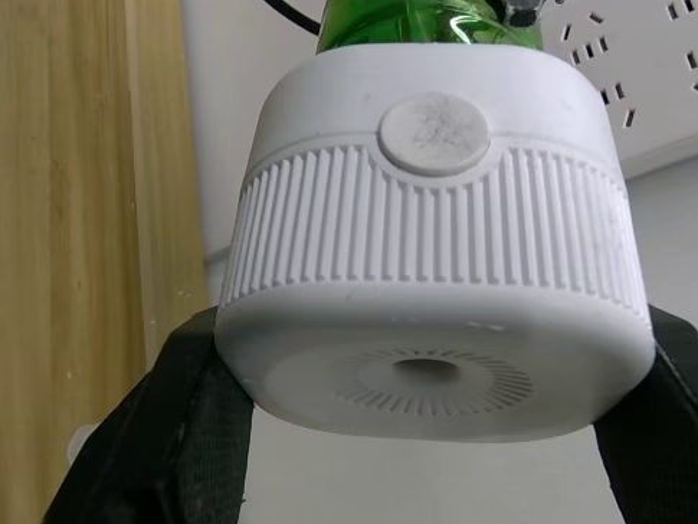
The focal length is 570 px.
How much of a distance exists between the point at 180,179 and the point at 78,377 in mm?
165

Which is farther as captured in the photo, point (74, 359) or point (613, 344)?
point (74, 359)

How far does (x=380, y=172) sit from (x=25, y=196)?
297 millimetres

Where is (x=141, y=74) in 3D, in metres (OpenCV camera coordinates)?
(-0.150, -0.136, 0.408)

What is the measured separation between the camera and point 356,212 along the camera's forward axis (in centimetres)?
6.5

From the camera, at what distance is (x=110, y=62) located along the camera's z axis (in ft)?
1.261

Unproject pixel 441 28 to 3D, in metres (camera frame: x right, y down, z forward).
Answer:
(0.014, -0.036, 0.085)

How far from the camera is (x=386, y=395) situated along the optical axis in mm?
86

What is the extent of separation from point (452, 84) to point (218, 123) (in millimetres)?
415

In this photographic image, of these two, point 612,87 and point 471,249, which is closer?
point 471,249

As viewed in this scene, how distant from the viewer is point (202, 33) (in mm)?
487

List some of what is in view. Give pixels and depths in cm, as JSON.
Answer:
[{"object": "heater", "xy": [433, 252], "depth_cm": 6.1}]

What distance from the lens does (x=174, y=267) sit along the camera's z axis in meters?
0.380

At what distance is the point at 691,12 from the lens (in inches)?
9.03

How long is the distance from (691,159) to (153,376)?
257 millimetres

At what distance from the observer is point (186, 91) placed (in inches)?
17.50

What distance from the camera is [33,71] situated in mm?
331
